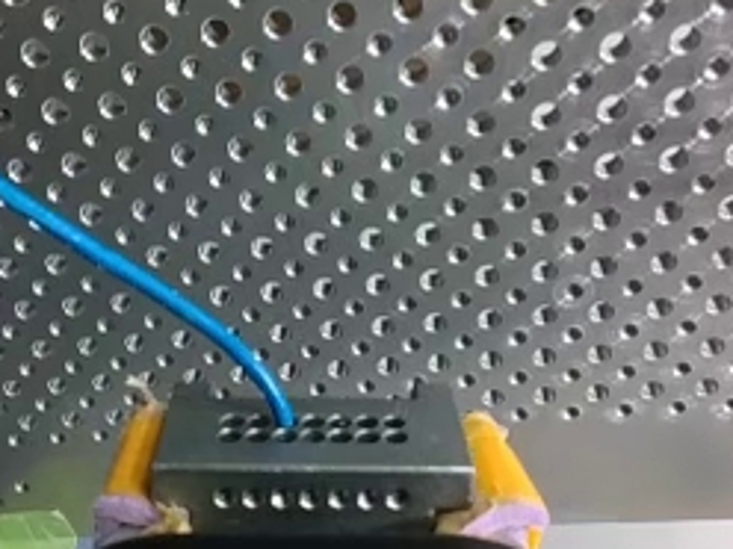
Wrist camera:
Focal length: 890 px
Prompt: Has the black connector at (323, 491) got more than 3 in of space between it and the camera? (Y/N)
Response: Y

Prompt: For this image, is the spot at (571, 258) less than 20 in away from the camera? (Y/N)
Response: Y

Prompt: Please estimate how far the black connector at (323, 491) lies from the spot at (731, 376).
Response: 10.9 in

Prompt: Between the spot at (731, 376) and the table at (586, 152), which is nearer the lens?
Response: the table at (586, 152)

Prompt: distance from camera to the spot at (631, 107)?
Response: 11.4 in

Prompt: Find the real distance, not the image one, between the spot at (631, 107) and the table at (586, 152).
Response: 0.7 in

Prompt: For this image, is the spot at (563, 252) less than 31 in away from the camera? (Y/N)
Response: Y

